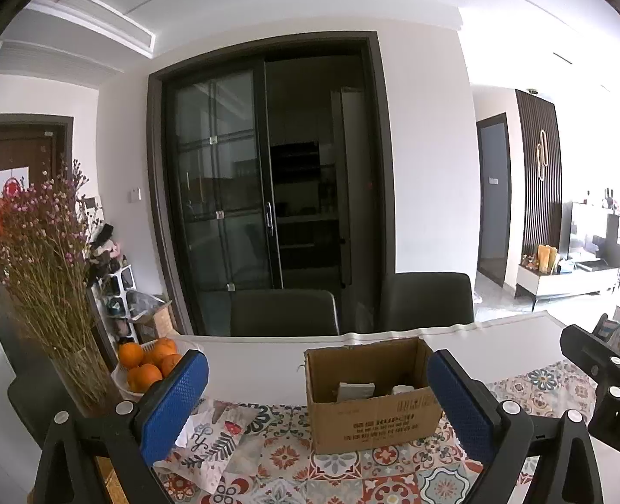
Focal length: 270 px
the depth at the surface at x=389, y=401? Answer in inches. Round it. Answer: 13
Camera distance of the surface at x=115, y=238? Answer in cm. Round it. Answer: 164
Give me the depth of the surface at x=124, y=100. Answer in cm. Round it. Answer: 138
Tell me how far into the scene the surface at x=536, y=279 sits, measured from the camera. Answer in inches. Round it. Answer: 75
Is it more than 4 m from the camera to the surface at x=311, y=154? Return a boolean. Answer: False
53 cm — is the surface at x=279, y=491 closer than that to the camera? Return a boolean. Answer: True
